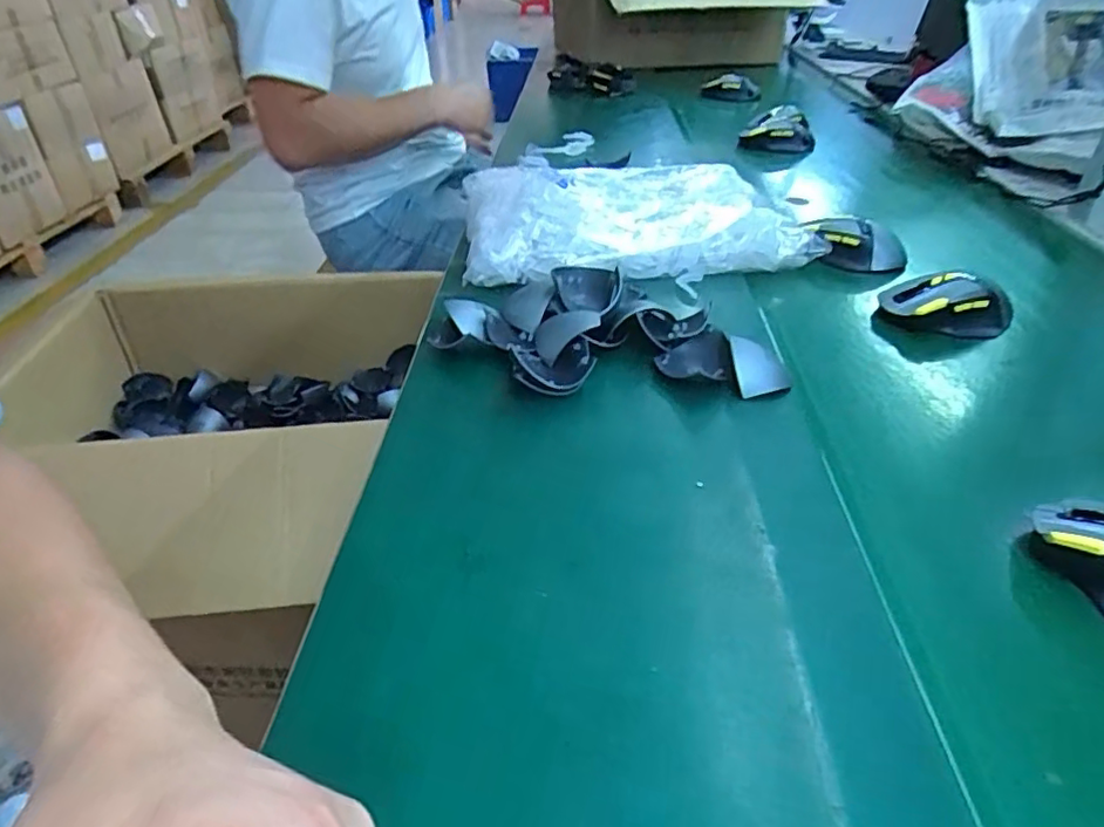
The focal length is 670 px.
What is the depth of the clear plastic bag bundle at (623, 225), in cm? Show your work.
Opposite edges: (467, 251), (826, 246)
True size ≈ 38.4 cm
Size in the image = √((826 − 467)² + (251 − 246)²) = 359 px
Depth = focal length × true size ÷ size in the image = 670 × 38.4 ÷ 359 = 71.7 cm
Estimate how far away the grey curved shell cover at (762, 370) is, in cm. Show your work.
Opposite edges: (733, 335), (749, 399)
True size ≈ 5.0 cm
Size in the image = √((749 − 733)² + (399 − 335)²) = 66 px
Depth = focal length × true size ÷ size in the image = 670 × 5.0 ÷ 66 = 50.8 cm
